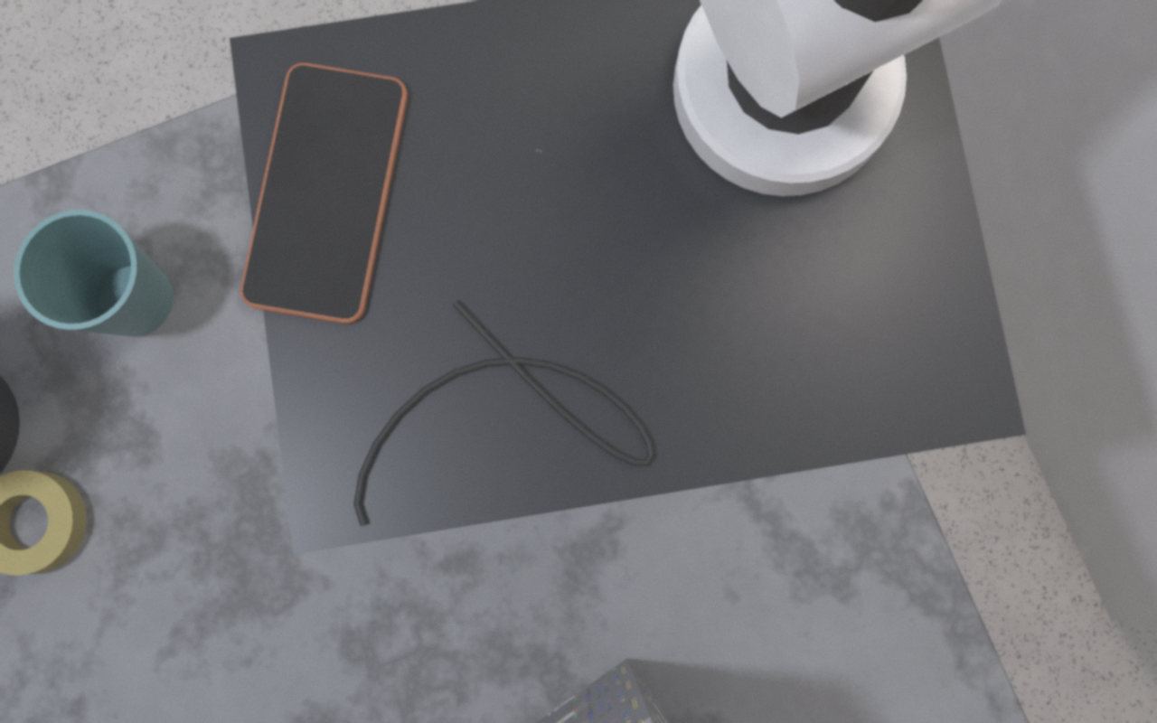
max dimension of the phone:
6.2 inches
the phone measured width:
3.0 inches
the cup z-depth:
26.3 inches
